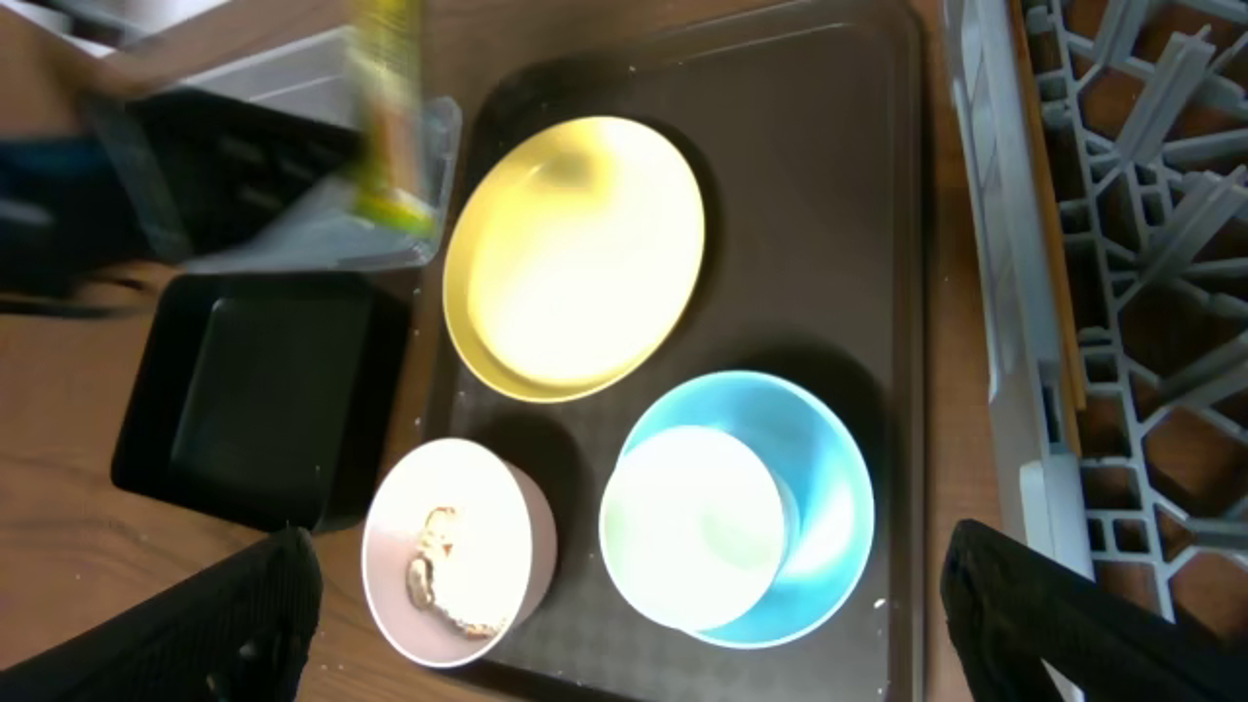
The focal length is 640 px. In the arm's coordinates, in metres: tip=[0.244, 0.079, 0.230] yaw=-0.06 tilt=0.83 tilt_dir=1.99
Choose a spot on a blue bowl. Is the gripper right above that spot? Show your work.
Blue bowl: pixel (743, 402)
Where the gripper would land: (839, 552)
Offset right in the image ≈ -0.038 m
Offset up in the image ≈ 0.070 m
Image right, in the arm's axes = (cos(yaw), sin(yaw)) = (cos(-0.06), sin(-0.06)) = (0.998, -0.060)
Image up, in the arm's axes = (-sin(yaw), cos(yaw)) = (0.060, 0.998)
Move = offset right * image right + offset up * image up = -0.038 * (0.998, -0.060) + 0.070 * (0.060, 0.998) = (-0.034, 0.072) m
Goal = tip + move = (0.244, 0.079) + (-0.034, 0.072) = (0.210, 0.151) m
Distance to move = sqrt((-0.034)^2 + 0.072^2) = 0.080 m
Lined up (within 0.02 m)? 0.080 >= 0.02, so no
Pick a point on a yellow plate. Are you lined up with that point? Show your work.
Yellow plate: pixel (574, 256)
Where the gripper would land: (839, 552)
Offset right in the image ≈ -0.149 m
Offset up in the image ≈ 0.178 m
Image right, in the arm's axes = (cos(yaw), sin(yaw)) = (cos(-0.06), sin(-0.06)) = (0.998, -0.060)
Image up, in the arm's axes = (-sin(yaw), cos(yaw)) = (0.060, 0.998)
Move = offset right * image right + offset up * image up = -0.149 * (0.998, -0.060) + 0.178 * (0.060, 0.998) = (-0.138, 0.187) m
Goal = tip + move = (0.244, 0.079) + (-0.138, 0.187) = (0.106, 0.266) m
Distance to move = sqrt((-0.138)^2 + 0.187^2) = 0.232 m
Lined up (within 0.02 m)? 0.232 >= 0.02, so no
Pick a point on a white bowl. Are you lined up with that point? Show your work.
White bowl: pixel (453, 474)
Where the gripper would land: (839, 552)
Offset right in the image ≈ -0.216 m
Offset up in the image ≈ 0.040 m
Image right, in the arm's axes = (cos(yaw), sin(yaw)) = (cos(-0.06), sin(-0.06)) = (0.998, -0.060)
Image up, in the arm's axes = (-sin(yaw), cos(yaw)) = (0.060, 0.998)
Move = offset right * image right + offset up * image up = -0.216 * (0.998, -0.060) + 0.040 * (0.060, 0.998) = (-0.213, 0.053) m
Goal = tip + move = (0.244, 0.079) + (-0.213, 0.053) = (0.031, 0.132) m
Distance to move = sqrt((-0.213)^2 + 0.053^2) = 0.219 m
Lined up (within 0.02 m)? 0.219 >= 0.02, so no
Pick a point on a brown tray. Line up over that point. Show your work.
Brown tray: pixel (777, 88)
Where the gripper would land: (839, 552)
Offset right in the image ≈ -0.014 m
Offset up in the image ≈ 0.260 m
Image right, in the arm's axes = (cos(yaw), sin(yaw)) = (cos(-0.06), sin(-0.06)) = (0.998, -0.060)
Image up, in the arm's axes = (-sin(yaw), cos(yaw)) = (0.060, 0.998)
Move = offset right * image right + offset up * image up = -0.014 * (0.998, -0.060) + 0.260 * (0.060, 0.998) = (0.002, 0.260) m
Goal = tip + move = (0.244, 0.079) + (0.002, 0.260) = (0.246, 0.339) m
Distance to move = sqrt(0.002^2 + 0.260^2) = 0.260 m
Already lined up (within 0.02 m)? 0.260 >= 0.02, so no
